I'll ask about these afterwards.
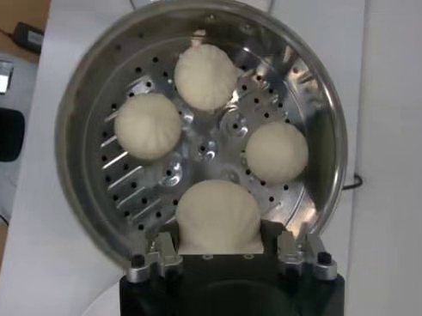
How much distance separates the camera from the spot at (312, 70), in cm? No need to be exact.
31 cm
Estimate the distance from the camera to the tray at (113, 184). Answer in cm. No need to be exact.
33 cm
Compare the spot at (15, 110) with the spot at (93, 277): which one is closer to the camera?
The spot at (93, 277)
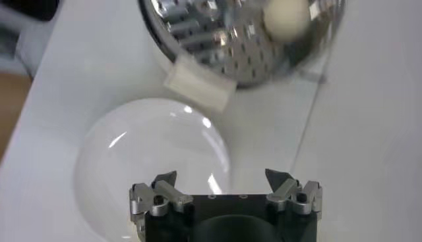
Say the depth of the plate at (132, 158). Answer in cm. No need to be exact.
45 cm
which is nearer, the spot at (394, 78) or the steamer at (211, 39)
The steamer at (211, 39)
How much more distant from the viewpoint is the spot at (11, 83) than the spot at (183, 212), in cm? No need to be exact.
82 cm
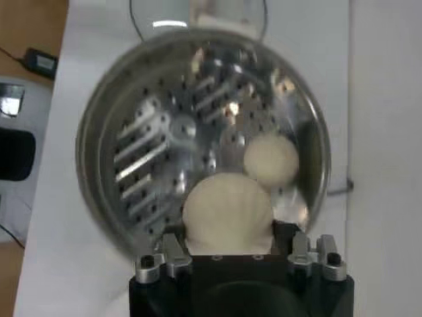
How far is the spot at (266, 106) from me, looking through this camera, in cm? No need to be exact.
41 cm
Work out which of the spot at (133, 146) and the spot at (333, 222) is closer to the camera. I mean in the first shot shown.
The spot at (133, 146)
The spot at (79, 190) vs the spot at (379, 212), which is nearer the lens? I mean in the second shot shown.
The spot at (79, 190)
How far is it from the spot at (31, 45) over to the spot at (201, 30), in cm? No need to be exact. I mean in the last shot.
124 cm
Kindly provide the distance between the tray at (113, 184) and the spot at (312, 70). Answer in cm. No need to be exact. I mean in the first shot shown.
26 cm
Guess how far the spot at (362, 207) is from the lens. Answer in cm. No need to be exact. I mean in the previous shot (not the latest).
61 cm
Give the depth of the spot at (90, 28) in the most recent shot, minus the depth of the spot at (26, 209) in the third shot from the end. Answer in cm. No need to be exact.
11 cm
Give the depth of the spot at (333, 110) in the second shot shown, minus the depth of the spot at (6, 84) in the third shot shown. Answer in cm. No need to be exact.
-44 cm
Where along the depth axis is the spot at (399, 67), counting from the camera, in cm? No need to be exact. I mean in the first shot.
57 cm
